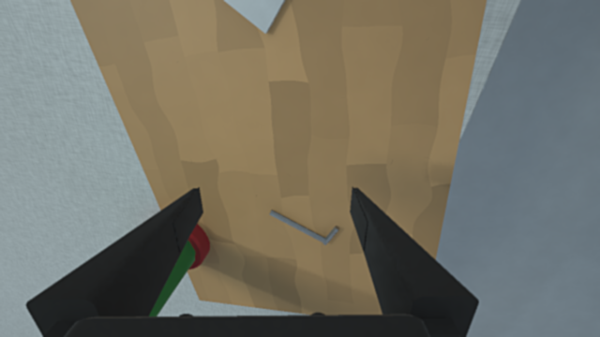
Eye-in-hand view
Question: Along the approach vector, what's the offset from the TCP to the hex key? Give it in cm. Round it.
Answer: 12 cm

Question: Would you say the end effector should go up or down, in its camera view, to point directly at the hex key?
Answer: down

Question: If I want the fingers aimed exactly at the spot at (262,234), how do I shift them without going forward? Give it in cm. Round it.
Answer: 3 cm left, 13 cm down

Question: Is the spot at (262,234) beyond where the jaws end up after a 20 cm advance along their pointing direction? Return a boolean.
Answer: false

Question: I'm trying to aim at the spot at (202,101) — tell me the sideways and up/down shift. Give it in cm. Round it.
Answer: 8 cm left, 3 cm up

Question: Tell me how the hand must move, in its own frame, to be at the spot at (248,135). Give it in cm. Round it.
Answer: 4 cm left, 0 cm up, 13 cm forward

